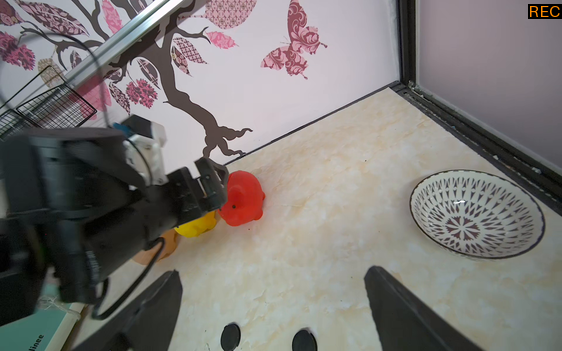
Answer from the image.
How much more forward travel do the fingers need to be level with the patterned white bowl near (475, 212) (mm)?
157 mm
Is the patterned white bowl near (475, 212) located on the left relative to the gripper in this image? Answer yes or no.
no
